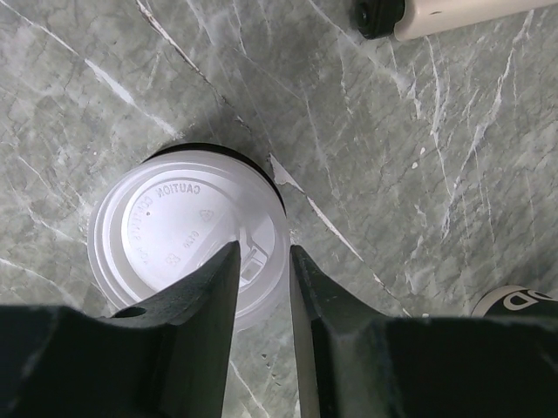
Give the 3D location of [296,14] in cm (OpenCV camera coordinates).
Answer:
(1.0, -11.2, 19.2)

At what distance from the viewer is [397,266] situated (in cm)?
24.9

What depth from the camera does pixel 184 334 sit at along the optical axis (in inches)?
2.47

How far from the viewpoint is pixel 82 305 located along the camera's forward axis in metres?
0.219

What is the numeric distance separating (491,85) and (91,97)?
9.71 inches

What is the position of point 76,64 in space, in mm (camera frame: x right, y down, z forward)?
(-109, -79, 182)

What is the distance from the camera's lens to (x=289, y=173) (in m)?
0.217

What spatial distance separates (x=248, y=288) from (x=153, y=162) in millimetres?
74

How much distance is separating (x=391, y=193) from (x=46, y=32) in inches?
8.70

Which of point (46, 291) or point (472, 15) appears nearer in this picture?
point (472, 15)

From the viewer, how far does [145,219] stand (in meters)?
0.156

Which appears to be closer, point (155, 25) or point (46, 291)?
point (155, 25)

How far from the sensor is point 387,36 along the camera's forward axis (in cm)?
20.3

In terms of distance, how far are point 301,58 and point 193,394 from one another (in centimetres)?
18.4

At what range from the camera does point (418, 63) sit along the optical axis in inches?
8.29

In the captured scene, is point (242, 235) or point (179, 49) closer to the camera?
point (242, 235)

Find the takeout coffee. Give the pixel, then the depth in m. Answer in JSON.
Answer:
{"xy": [174, 235], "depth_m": 0.159}

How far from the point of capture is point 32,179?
0.194 meters
